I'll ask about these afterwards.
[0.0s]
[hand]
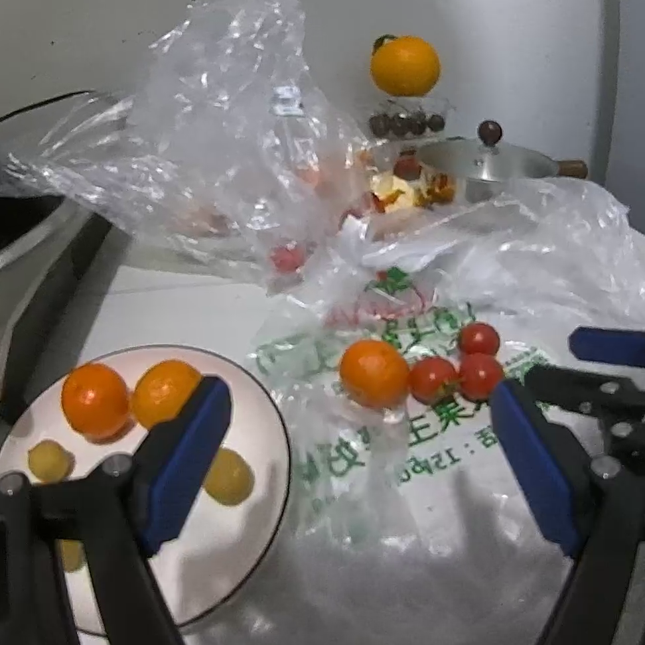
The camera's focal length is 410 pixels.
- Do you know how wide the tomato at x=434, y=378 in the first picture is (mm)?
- 29 millimetres.
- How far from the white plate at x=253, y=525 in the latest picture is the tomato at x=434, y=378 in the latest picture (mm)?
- 125 millimetres.
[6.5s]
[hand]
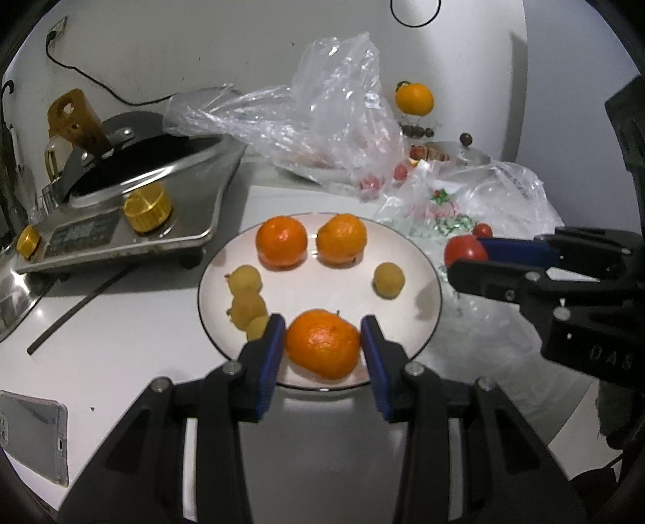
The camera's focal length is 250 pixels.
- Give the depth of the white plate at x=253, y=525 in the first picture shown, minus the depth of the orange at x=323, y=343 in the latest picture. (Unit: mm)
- 43 millimetres.
